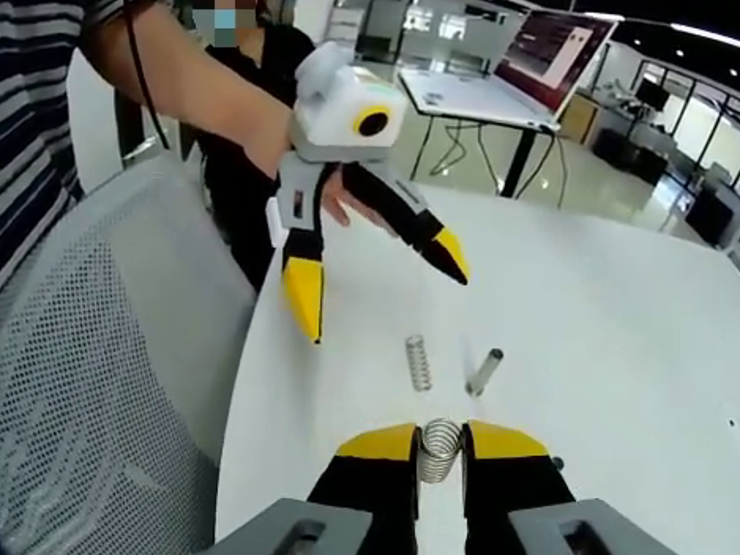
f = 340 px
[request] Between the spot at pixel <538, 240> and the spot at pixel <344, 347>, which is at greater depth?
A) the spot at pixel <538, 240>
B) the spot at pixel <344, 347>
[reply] A
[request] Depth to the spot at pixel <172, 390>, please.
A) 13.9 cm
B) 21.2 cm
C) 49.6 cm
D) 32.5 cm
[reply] B
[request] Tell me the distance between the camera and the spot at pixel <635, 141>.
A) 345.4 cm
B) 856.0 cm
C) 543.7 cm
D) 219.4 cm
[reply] A
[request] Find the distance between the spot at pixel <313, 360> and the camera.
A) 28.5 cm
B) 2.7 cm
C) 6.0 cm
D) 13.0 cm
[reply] A
